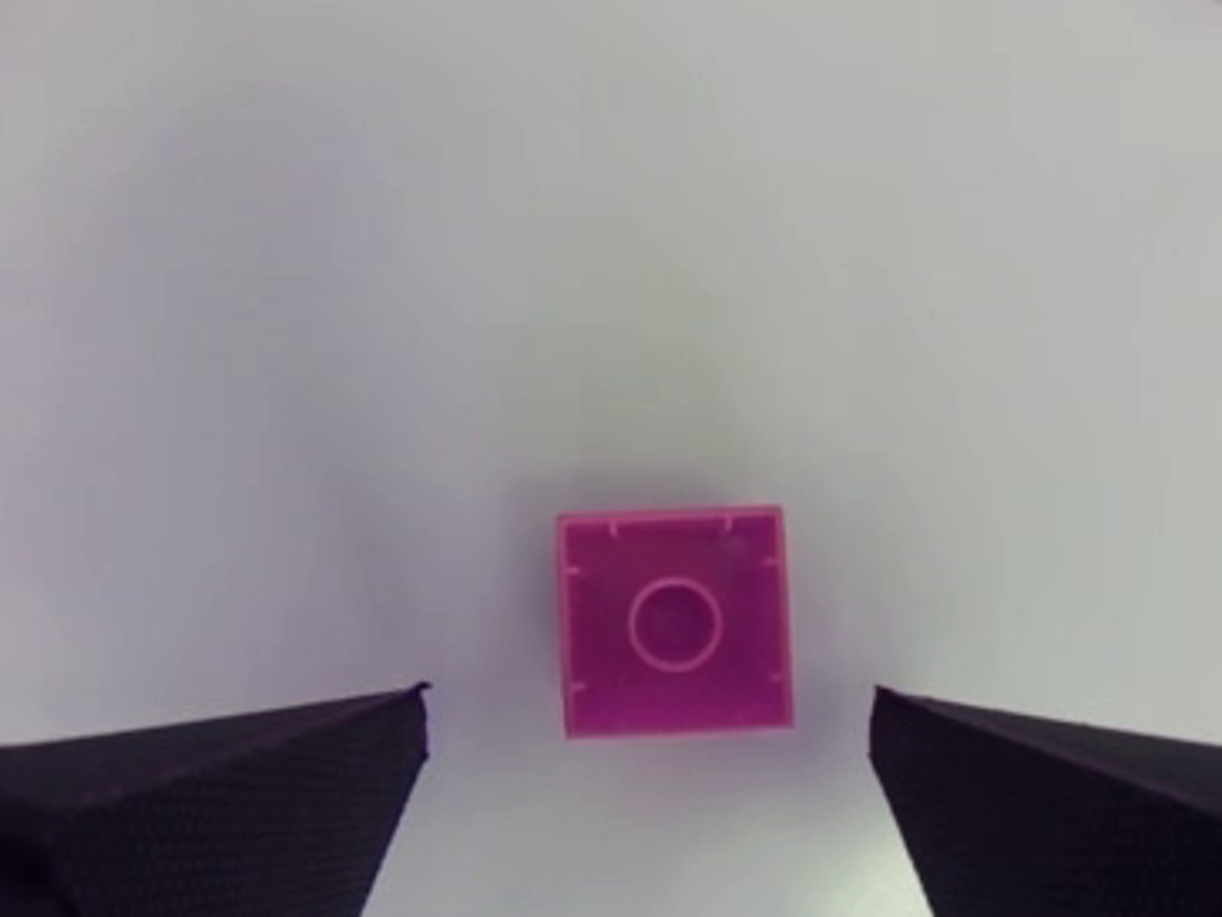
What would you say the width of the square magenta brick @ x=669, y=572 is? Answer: 32 mm
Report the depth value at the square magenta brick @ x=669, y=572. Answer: 109 mm
